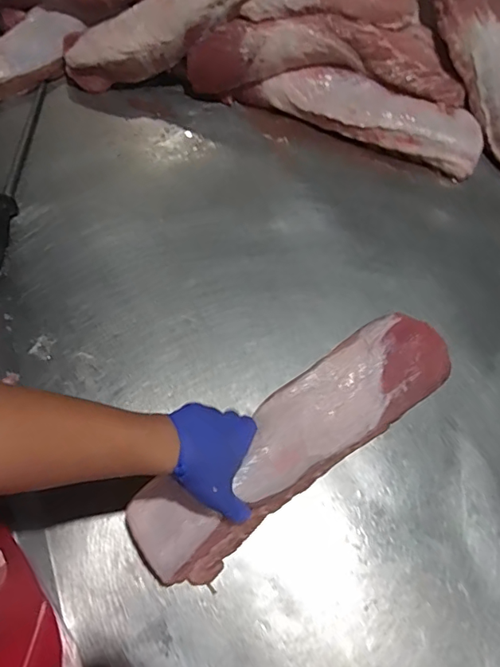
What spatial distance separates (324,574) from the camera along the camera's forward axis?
0.549 metres

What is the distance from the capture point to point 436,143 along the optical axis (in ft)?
2.635

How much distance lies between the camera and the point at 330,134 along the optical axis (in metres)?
0.872

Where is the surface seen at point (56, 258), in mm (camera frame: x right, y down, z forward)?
(-278, -108, 707)

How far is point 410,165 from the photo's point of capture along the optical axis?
0.850 meters

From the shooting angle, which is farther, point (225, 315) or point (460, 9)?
point (460, 9)

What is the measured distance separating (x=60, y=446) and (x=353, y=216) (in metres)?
0.575

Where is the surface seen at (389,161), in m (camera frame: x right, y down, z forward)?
(0.242, -0.298, 0.854)

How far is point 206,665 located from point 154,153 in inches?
28.28

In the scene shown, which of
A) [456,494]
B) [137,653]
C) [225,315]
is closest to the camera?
[137,653]

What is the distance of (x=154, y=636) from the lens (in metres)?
0.513

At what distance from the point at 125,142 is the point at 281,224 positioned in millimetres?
299

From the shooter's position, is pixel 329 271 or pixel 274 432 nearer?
pixel 274 432

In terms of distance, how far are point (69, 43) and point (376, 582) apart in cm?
97.7

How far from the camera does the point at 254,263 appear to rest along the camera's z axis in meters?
0.734

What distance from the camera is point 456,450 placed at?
0.619 metres

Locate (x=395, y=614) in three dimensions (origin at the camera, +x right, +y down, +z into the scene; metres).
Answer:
(0.158, 0.305, 0.535)

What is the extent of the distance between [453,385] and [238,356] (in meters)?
0.288

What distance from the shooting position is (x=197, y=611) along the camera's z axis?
52.7cm

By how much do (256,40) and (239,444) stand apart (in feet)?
2.183

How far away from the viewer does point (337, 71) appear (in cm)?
84.2

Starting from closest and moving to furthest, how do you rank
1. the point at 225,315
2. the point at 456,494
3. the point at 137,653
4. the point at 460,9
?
1. the point at 137,653
2. the point at 456,494
3. the point at 225,315
4. the point at 460,9
